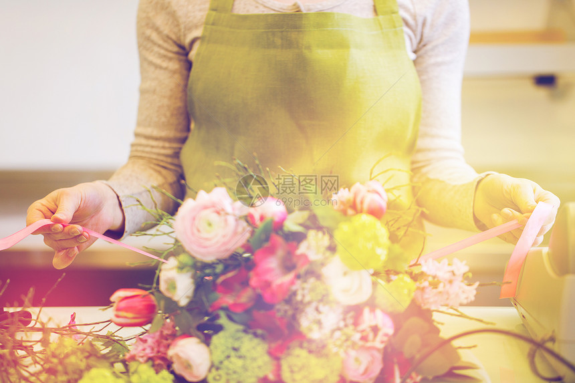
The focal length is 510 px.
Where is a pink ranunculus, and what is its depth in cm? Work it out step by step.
Location: (211, 225)
Edges: (174, 229), (247, 222)
Apparent size = √((247 - 174)² + (229 - 222)²) = 73 px
Real size ≈ 7.5 cm
Depth = focal length × real size / apparent size = 510 × 7.5 / 73 = 52.4 cm
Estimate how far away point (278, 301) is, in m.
0.518
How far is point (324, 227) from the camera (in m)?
0.536
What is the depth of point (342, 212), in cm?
54.7
